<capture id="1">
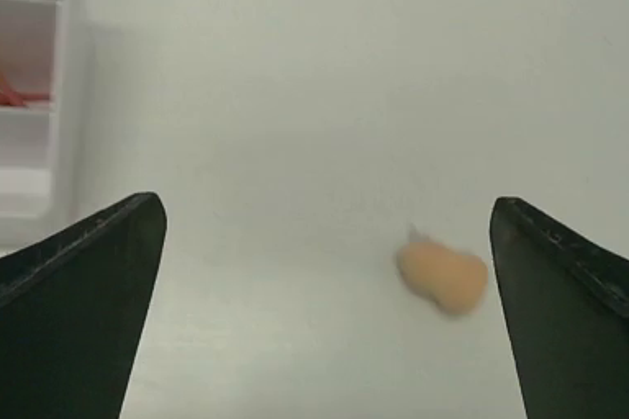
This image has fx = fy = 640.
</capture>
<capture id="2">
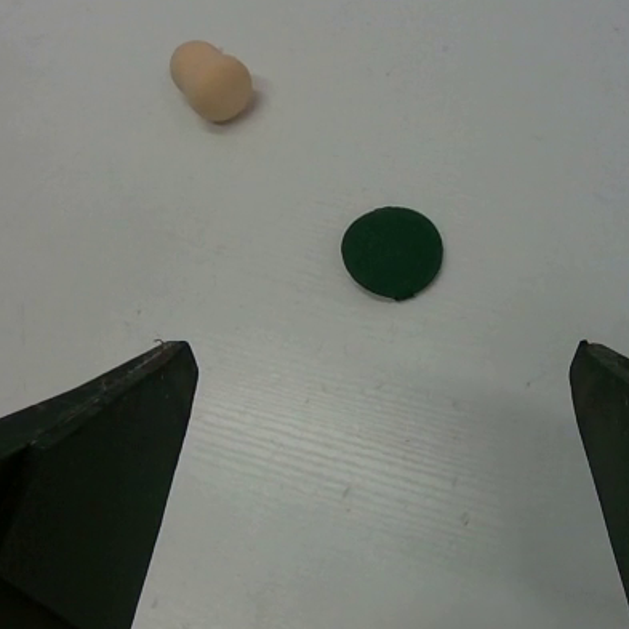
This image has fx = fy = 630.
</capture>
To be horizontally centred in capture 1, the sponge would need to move left.
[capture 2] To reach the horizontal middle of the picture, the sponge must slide right.
